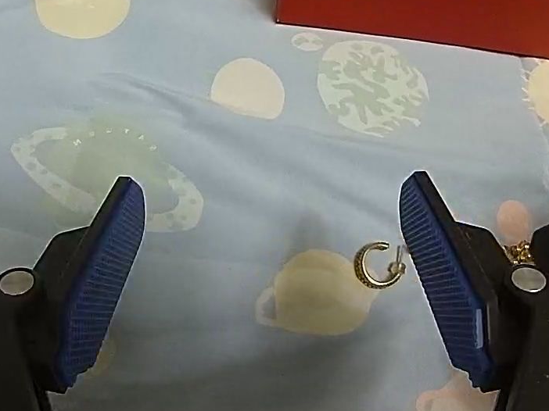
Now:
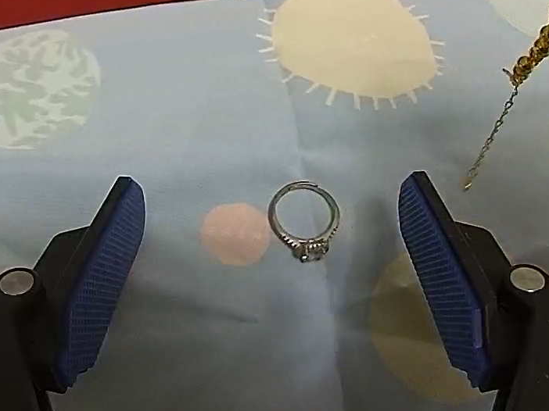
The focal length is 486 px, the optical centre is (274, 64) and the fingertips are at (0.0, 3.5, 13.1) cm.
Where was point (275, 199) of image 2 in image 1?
[535, 203]
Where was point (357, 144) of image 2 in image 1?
out of view
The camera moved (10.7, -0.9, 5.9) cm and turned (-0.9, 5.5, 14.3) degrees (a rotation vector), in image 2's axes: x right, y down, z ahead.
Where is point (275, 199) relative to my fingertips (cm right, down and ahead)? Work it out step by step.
Match in image 1: (535, 203)
Lens distortion: too large to triangulate
Depth by eye ~ 13.7 cm
Right of the camera = (x - centre x) * depth / focal length = (275 - 274) * 13.7 / 486 = 0.0 cm
Down from the camera = (y - centre y) * depth / focal length = (199 - 64) * 13.7 / 486 = 3.8 cm
Offset = (right, down, depth) - fingertips = (0.0, 3.8, 13.7) - (0.0, 3.5, 13.1) = (0.0, 0.3, 0.6) cm
Would the fingertips close on that exact spot? maybe
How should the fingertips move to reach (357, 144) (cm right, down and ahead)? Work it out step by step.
Match in image 1: out of view, so can't triangulate
Depth by eye ~ 15.1 cm
Right of the camera = (x - centre x) * depth / focal length = (357 - 274) * 15.1 / 486 = 2.6 cm
Down from the camera = (y - centre y) * depth / focal length = (144 - 64) * 15.1 / 486 = 2.5 cm
Offset = (right, down, depth) - fingertips = (2.6, 2.5, 15.1) - (0.0, 3.5, 13.1) = (2.6, -1.0, 2.0) cm
Would the fingertips close on that exact spot? no
